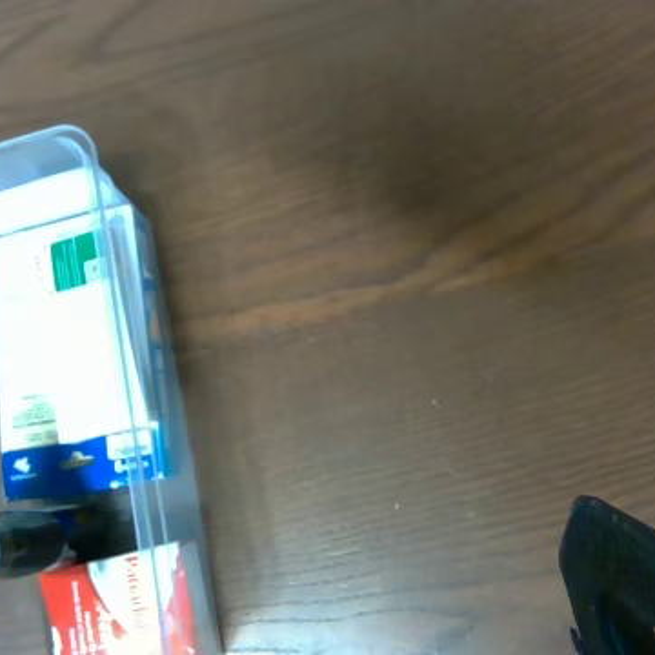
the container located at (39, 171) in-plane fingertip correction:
left by 0.134 meters and up by 0.011 meters
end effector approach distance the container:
0.272 meters
